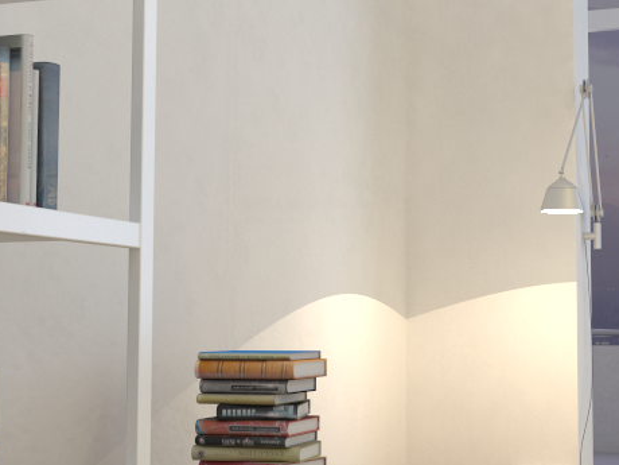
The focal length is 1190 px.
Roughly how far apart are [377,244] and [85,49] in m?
2.01

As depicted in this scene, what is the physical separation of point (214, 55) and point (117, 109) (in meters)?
0.54

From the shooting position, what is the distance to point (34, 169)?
1.94 m

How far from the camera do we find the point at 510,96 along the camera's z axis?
15.7ft

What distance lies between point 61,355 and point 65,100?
560 mm

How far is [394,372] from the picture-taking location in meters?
4.75

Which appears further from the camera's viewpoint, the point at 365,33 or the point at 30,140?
the point at 365,33

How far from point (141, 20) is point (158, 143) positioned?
0.96 metres

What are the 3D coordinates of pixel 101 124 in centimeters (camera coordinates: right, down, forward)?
(-48, -25, 285)

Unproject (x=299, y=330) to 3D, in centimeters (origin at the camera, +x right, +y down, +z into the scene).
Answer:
(-3, 32, 388)

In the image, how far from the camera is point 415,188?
4.92 m

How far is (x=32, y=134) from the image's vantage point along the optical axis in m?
1.95

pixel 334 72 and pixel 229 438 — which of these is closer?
pixel 229 438

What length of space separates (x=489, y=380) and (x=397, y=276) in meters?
0.56

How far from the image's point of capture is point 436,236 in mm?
4867

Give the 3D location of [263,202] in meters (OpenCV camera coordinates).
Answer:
(-0.14, -0.09, 3.65)

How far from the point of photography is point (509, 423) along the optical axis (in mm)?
4693

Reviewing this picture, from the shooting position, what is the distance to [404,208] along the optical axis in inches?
193

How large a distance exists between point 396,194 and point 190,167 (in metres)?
1.71

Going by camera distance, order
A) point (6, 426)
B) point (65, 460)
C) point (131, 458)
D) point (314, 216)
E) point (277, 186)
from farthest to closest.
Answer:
point (314, 216), point (277, 186), point (65, 460), point (6, 426), point (131, 458)

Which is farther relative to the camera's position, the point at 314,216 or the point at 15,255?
the point at 314,216

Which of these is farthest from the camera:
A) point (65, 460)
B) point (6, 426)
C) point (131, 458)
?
point (65, 460)

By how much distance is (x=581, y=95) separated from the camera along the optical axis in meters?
4.62
